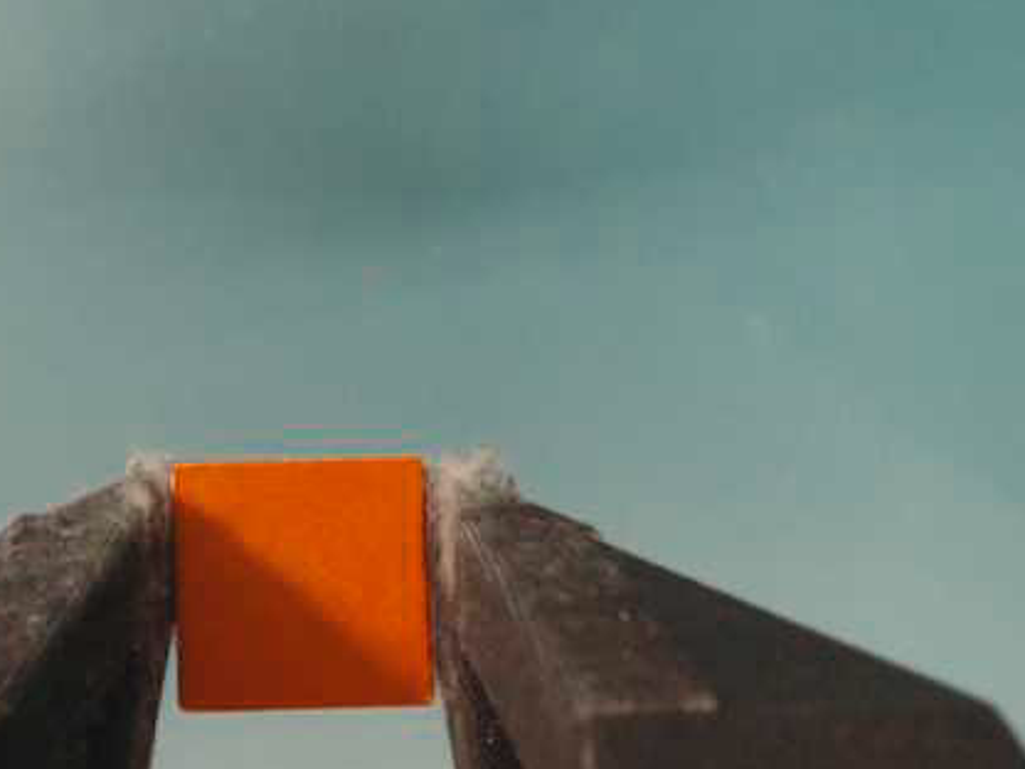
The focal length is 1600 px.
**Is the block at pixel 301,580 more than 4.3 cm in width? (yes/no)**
no

